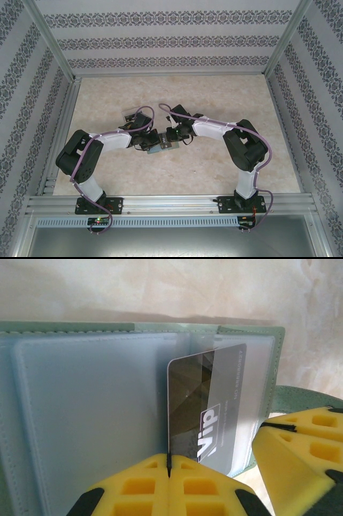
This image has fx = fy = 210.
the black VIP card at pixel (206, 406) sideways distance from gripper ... Right 19 mm.
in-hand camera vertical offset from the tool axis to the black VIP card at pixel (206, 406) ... Up 17 mm.
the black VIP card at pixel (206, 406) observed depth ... 107 mm.
